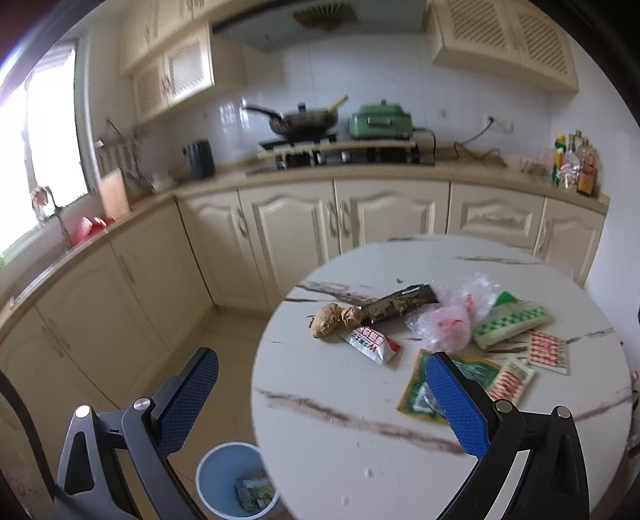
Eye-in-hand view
How far away from the viewer does the spot at (229, 166) sit (millimeters)? 1468
How far away from the viewer does the spot at (469, 385) sit (millimeters)? 75
How far away from the viewer does the spot at (175, 298) sit (millimeters)? 1173
How far away from the viewer does the spot at (214, 263) sit (millimeters)? 1313
How far away from the viewer does the spot at (305, 140) sit (millimeters)? 1010
How far away from the viewer does the spot at (497, 421) sit (millimeters)? 56
Less than 2000 mm between the lens and the spot at (300, 265)? Yes
